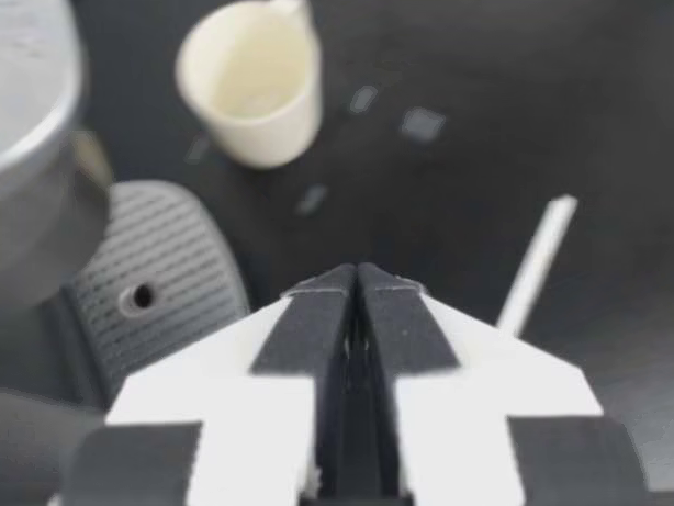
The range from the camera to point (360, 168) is 18.3 in.
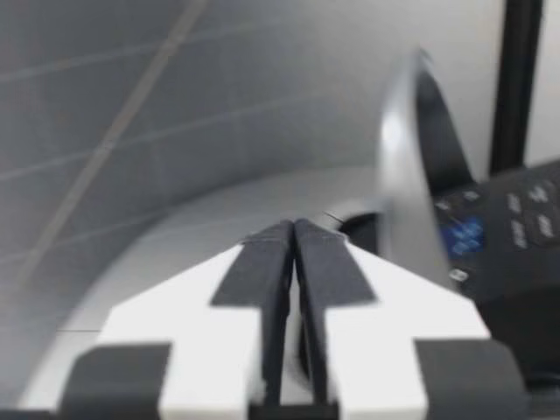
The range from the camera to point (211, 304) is 2.8 in.
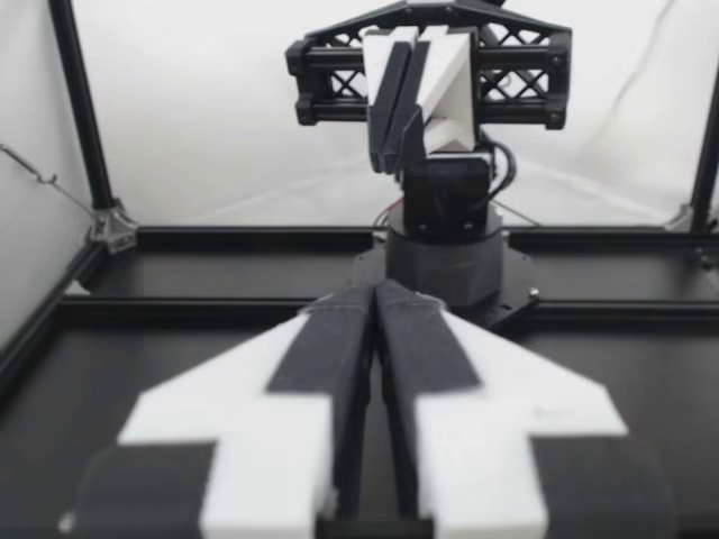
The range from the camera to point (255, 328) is 28.2 in.
